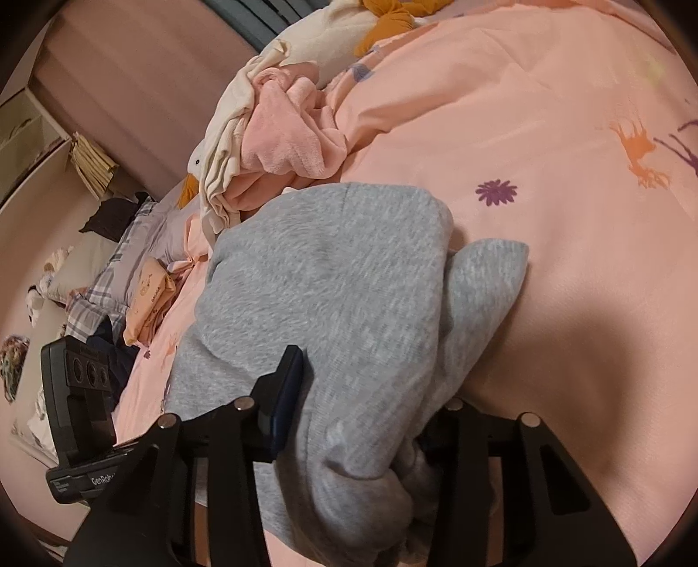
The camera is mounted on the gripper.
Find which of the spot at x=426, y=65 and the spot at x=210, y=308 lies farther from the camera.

spot at x=426, y=65

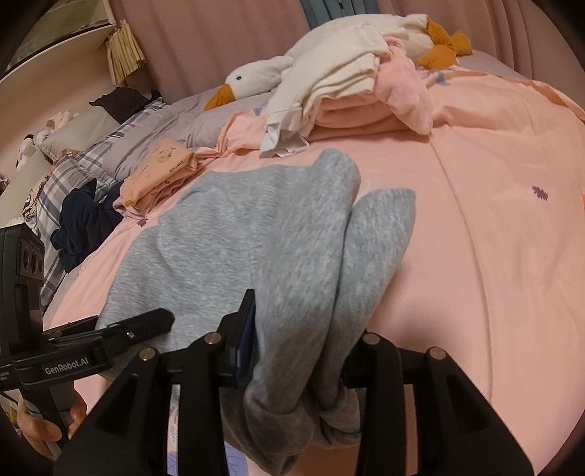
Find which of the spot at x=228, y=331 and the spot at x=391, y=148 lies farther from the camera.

spot at x=391, y=148

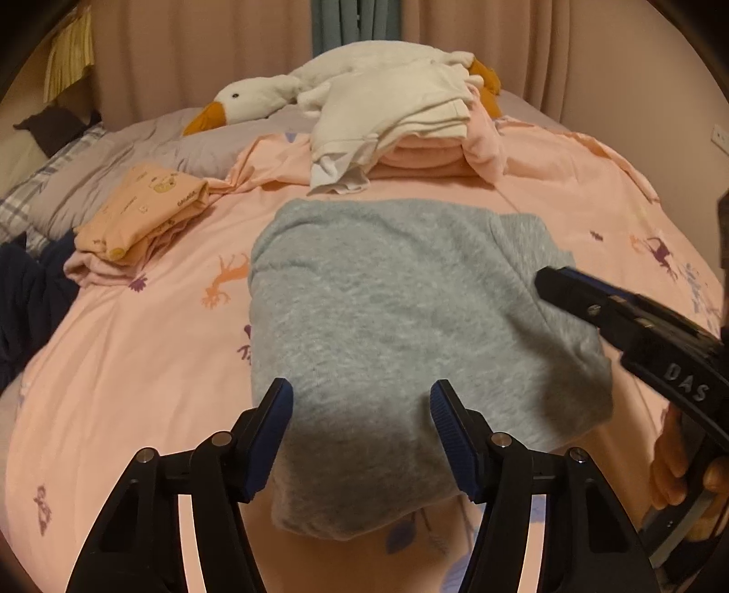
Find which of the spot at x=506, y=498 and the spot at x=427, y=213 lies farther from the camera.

spot at x=427, y=213

